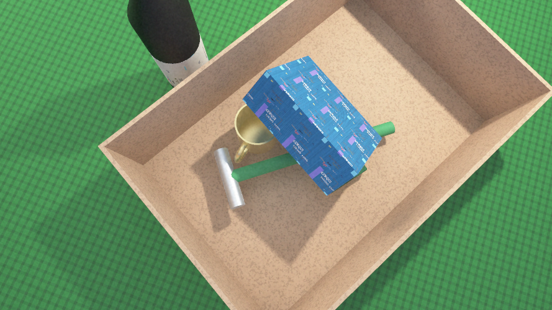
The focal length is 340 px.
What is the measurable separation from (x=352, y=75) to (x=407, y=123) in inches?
5.92

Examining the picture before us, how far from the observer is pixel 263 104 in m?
0.53

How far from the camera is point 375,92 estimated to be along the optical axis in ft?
2.35

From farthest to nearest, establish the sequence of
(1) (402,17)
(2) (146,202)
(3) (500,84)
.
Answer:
1. (1) (402,17)
2. (3) (500,84)
3. (2) (146,202)

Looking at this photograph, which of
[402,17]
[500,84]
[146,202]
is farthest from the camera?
[402,17]

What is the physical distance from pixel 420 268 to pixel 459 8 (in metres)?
0.47

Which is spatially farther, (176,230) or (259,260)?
(259,260)

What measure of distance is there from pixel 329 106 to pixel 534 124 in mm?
481

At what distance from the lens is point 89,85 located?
0.70m

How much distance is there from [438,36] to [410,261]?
436 millimetres

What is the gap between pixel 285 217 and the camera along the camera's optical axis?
26.01 inches

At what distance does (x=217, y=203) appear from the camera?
2.170 ft

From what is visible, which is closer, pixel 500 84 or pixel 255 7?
pixel 500 84

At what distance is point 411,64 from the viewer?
733mm

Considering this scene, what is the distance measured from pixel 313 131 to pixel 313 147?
0.03 metres

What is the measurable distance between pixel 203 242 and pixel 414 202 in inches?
14.94

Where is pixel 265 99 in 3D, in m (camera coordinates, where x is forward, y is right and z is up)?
(0.523, -0.016, 0.085)

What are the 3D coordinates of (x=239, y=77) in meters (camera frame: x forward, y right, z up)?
(0.663, -0.070, 0.151)

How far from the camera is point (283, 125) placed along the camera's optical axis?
526 mm

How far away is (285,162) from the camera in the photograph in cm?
62.9

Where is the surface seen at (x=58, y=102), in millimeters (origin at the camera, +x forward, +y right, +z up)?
(692, -438, 106)

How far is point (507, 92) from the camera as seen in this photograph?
620mm
